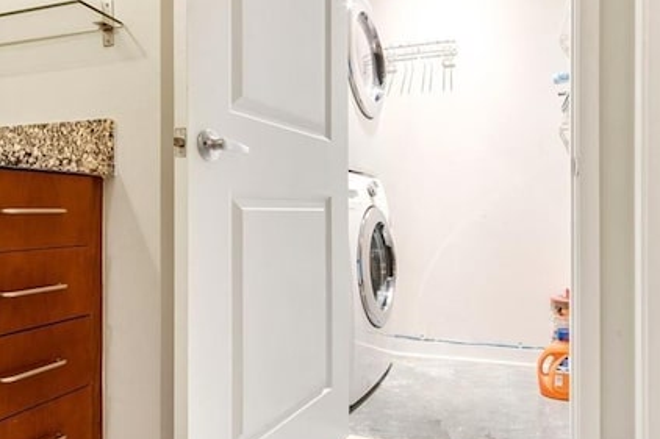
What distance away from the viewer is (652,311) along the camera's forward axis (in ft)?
3.57

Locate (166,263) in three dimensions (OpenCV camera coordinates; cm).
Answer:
(-36, 10, 107)

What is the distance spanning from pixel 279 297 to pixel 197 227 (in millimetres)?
341

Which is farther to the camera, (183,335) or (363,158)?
(363,158)

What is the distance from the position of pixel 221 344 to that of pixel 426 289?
68.7 inches

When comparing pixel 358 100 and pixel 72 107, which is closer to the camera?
pixel 72 107

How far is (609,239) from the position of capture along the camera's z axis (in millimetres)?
1241

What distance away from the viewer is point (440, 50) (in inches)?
99.2

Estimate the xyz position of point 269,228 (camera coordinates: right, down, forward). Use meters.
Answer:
(-0.14, 0.02, 1.13)

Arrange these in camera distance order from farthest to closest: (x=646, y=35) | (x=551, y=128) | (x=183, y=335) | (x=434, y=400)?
(x=551, y=128) > (x=434, y=400) > (x=646, y=35) > (x=183, y=335)

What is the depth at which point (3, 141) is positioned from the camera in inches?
48.5

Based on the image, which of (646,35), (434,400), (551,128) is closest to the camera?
(646,35)

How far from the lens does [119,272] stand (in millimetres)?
1107

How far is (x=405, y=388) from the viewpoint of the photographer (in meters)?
2.07

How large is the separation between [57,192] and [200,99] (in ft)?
1.26

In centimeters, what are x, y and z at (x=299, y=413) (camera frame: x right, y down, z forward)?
(-8, 53, 126)

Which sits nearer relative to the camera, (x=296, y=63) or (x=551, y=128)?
(x=296, y=63)

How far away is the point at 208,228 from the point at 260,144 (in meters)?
0.26

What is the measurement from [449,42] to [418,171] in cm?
73

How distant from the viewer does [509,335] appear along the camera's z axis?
7.73ft

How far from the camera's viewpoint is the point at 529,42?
2327mm

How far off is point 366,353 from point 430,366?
2.08ft

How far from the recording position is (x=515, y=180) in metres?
2.36
